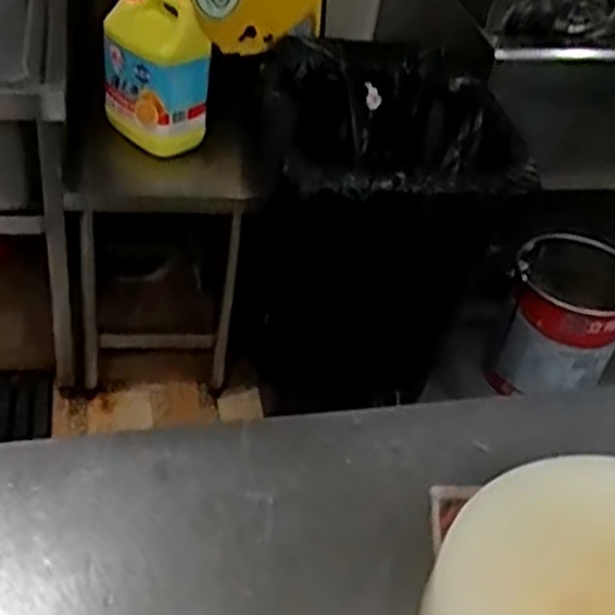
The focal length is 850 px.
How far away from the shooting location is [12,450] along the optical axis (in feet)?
2.599

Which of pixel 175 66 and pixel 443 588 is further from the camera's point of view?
pixel 175 66

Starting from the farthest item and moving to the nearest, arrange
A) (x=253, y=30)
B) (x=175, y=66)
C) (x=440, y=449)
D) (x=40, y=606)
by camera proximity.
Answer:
(x=253, y=30) > (x=175, y=66) > (x=440, y=449) > (x=40, y=606)

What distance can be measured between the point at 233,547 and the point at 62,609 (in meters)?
0.156

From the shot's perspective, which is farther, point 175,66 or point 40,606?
point 175,66

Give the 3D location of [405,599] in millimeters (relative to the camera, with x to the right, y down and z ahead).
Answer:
(84, 251, 731)

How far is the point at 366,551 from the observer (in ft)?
2.514

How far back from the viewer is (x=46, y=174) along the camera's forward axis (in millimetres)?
1581

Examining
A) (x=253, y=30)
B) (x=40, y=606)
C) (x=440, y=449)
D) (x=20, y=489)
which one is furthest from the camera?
(x=253, y=30)

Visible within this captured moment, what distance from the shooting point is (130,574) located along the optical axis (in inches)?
28.45

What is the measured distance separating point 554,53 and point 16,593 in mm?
1629

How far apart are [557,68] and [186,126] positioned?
0.845 m

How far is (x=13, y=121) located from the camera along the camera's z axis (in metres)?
1.382

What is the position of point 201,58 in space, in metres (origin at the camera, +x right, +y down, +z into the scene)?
(-0.195, -0.457, 1.555)

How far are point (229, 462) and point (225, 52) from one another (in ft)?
3.765

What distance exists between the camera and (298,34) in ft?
5.959

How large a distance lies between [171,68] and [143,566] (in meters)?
1.022

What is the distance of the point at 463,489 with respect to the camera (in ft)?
2.697

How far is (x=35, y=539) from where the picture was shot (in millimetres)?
731

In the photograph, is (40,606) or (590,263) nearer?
(40,606)

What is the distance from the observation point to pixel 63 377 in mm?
1772

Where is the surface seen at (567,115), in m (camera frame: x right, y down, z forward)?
(0.592, -0.437, 1.996)

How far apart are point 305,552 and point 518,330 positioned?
1.409 meters
